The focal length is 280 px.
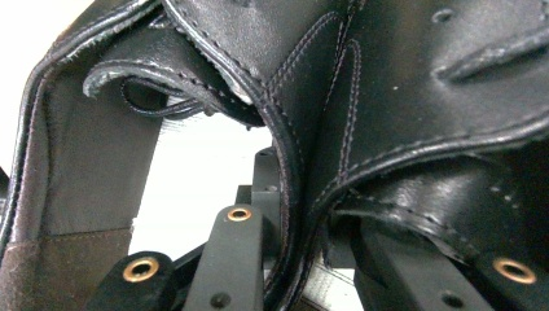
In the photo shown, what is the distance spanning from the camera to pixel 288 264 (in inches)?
3.36

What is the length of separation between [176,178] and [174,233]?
1.35 inches

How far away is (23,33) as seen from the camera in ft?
0.751

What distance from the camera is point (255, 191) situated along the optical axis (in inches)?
3.30

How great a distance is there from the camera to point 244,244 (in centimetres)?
6.3

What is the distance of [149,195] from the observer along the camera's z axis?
181mm

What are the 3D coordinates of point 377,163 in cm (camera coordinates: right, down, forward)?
(2.3, 0.2, 6.1)

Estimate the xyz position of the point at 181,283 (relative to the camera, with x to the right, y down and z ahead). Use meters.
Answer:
(-0.021, 0.029, 0.064)

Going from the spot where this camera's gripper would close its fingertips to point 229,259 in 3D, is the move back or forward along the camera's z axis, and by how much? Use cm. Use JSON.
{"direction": "back", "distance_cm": 5.4}

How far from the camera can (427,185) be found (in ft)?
0.200

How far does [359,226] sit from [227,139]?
10.8 cm

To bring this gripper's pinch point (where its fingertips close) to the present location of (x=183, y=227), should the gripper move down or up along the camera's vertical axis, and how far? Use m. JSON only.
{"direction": "down", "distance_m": 0.036}

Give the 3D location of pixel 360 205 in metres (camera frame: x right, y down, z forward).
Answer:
(0.021, 0.012, 0.066)

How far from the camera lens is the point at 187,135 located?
6.97 inches

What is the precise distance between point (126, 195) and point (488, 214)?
175mm

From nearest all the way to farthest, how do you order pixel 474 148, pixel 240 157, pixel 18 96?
pixel 474 148 → pixel 240 157 → pixel 18 96

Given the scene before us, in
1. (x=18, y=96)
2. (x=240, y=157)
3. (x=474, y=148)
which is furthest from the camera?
(x=18, y=96)

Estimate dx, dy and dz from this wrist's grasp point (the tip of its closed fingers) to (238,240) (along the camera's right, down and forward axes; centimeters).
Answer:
(-1.7, 1.1, -4.8)

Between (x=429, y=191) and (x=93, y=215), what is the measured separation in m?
0.158

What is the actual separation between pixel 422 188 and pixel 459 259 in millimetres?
17

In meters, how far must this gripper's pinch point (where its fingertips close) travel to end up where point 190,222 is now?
0.089

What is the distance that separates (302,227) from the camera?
83mm

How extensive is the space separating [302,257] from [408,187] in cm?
4.0

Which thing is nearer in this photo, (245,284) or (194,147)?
(245,284)

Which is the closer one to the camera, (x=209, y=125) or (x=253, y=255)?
(x=253, y=255)

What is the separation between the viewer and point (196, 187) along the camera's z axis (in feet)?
0.564

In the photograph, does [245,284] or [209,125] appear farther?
[209,125]
